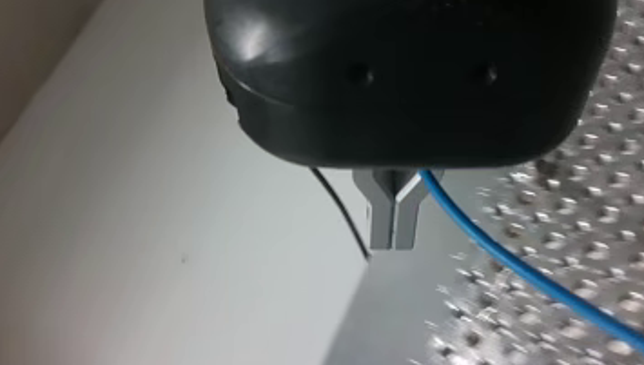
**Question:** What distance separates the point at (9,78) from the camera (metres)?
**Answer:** Roughly 2.19 meters

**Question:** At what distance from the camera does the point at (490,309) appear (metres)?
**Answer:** Roughly 0.26 meters

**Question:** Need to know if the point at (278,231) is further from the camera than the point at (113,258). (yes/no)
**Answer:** No

